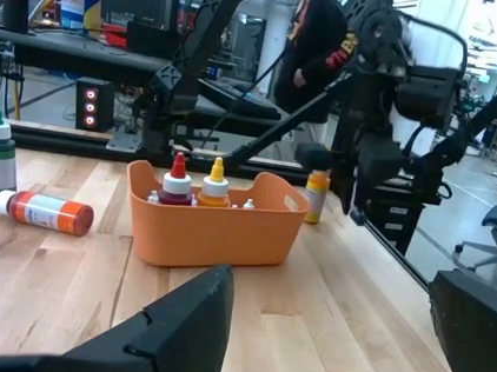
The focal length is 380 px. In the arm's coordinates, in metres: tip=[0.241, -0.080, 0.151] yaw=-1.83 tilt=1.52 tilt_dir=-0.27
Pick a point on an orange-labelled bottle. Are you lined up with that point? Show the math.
Orange-labelled bottle: at (37, 210)
Going straight down, the gripper lands: below the image
Gap right in the image ≈ -0.279 m
Gap up in the image ≈ 0.299 m
Image right, in the arm's axes = (cos(yaw), sin(yaw)) = (cos(-1.83), sin(-1.83)) = (-0.256, -0.967)
Image up, in the arm's axes = (-sin(yaw), cos(yaw)) = (0.967, -0.256)
Move = gap right × image right + gap up × image up = -0.279 × (-0.256, -0.967) + 0.299 × (0.967, -0.256) = (0.361, 0.193) m
New position = tip + move = (0.241, -0.080) + (0.361, 0.193) = (0.602, 0.113) m
Distance to move = √(0.361² + 0.193²) = 0.409 m
Lined up (within 0.02 m)? 0.409 ≥ 0.02, so no
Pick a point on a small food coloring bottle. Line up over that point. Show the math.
Small food coloring bottle: at (212, 196)
Going straight down, the gripper lands: below the image
Gap right in the image ≈ -0.090 m
Gap up in the image ≈ 0.322 m
Image right, in the arm's axes = (cos(yaw), sin(yaw)) = (cos(-1.83), sin(-1.83)) = (-0.256, -0.967)
Image up, in the arm's axes = (-sin(yaw), cos(yaw)) = (0.967, -0.256)
Move = gap right × image right + gap up × image up = -0.090 × (-0.256, -0.967) + 0.322 × (0.967, -0.256) = (0.334, 0.005) m
New position = tip + move = (0.241, -0.080) + (0.334, 0.005) = (0.575, -0.075) m
Distance to move = √(0.334² + 0.005²) = 0.334 m
Already lined up (within 0.02 m)? 0.334 ≥ 0.02, so no
